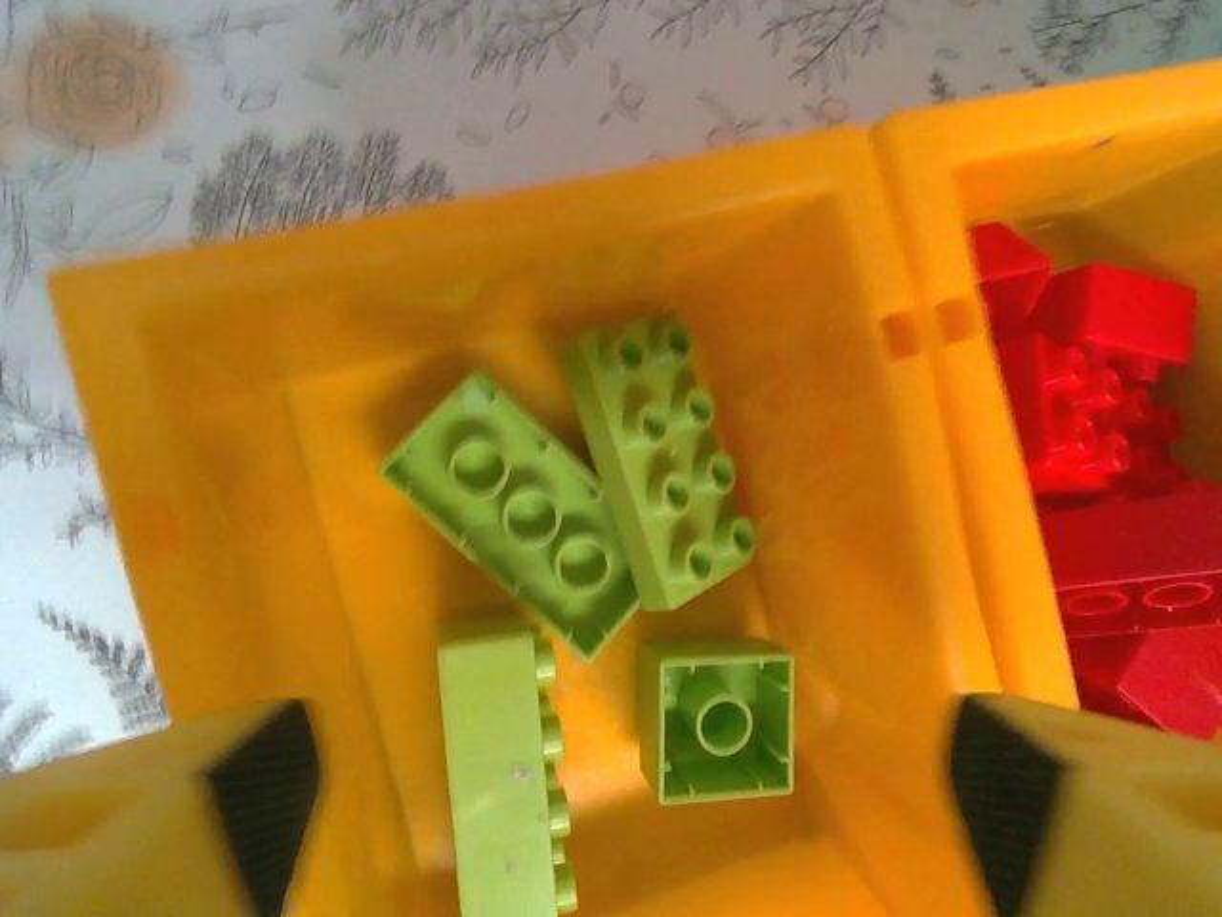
(1) Scrolling through this picture from its upper end, which of the lime green brick at (493,660) or the lime green lego at (663,467) do you come across first?
Solution: The lime green lego.
(2) After mirroring the image left-to-right, is the red lego at (1012,268) on the right or left side?
Solution: Left.
(3) After releasing the lime green brick at (493,660), which way in the camera image should the wrist move to get to the red lego at (1012,268), right or left?
Solution: Right.
(4) If the image is revealed gradually from the bottom up, which of the red lego at (1012,268) or the lime green brick at (493,660) appears last?
Solution: The red lego.
